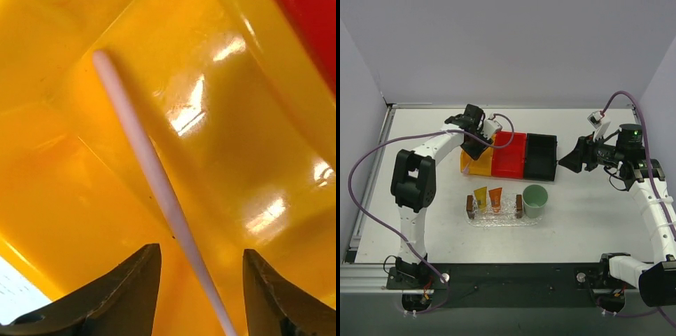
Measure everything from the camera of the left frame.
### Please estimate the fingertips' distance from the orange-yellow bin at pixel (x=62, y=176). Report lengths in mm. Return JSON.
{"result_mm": 73}

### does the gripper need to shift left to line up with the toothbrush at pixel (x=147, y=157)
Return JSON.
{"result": true}

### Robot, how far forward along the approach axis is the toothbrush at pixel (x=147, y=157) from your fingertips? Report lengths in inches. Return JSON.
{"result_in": 1.4}

